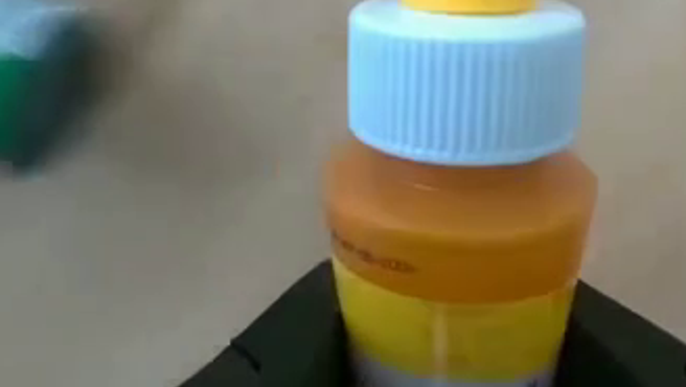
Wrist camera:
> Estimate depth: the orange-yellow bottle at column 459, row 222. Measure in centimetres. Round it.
I'd estimate 7 centimetres.
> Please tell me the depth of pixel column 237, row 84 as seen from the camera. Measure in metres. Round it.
The depth is 0.15 metres.
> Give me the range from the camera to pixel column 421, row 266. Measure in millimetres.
It's roughly 76 millimetres from the lens.
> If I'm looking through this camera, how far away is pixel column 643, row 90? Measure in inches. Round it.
Its depth is about 6 inches.
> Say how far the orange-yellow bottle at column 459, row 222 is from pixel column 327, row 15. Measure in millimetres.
They're about 89 millimetres apart.
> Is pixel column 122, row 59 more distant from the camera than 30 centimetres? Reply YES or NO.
NO
